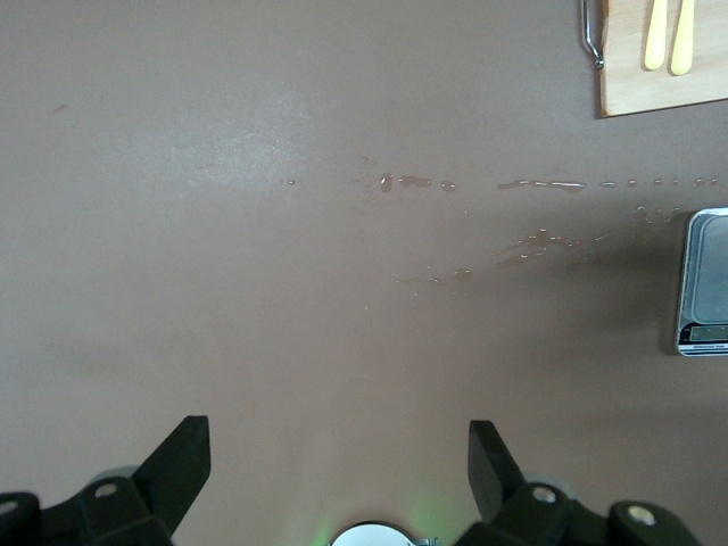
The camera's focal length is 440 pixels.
Operator: Give the depth of the spot at [104, 404] relative to the camera.
[A] 43.9cm
[B] 67.4cm
Robot: [B] 67.4cm
Operator: What's the 3D distance the spot at [439, 183] to the spot at [648, 166]?
[A] 27.2cm
[B] 49.5cm
Robot: [A] 27.2cm
Operator: Need the closer of the spot at [439, 183] and the spot at [206, 511] to the camera.
[A] the spot at [439, 183]
[B] the spot at [206, 511]
Robot: [A] the spot at [439, 183]
